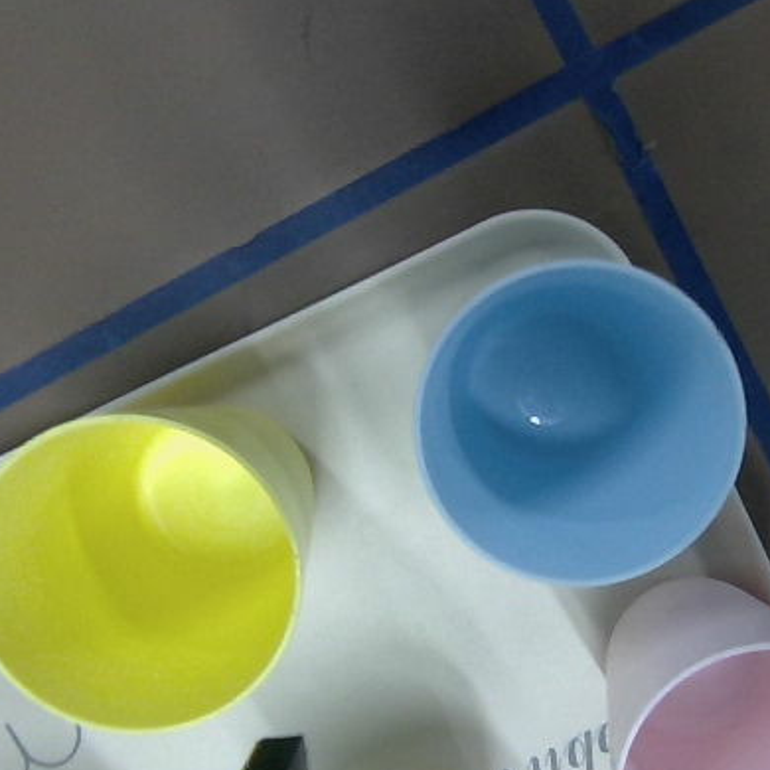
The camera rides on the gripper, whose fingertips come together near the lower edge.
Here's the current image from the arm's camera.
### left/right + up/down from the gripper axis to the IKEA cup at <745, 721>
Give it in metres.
0.062 metres right, 0.051 metres down

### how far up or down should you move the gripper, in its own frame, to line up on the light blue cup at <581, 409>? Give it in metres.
0.050 metres up

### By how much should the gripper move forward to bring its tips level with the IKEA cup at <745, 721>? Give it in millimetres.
127 millimetres

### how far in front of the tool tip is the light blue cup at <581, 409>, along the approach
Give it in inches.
4.7 inches

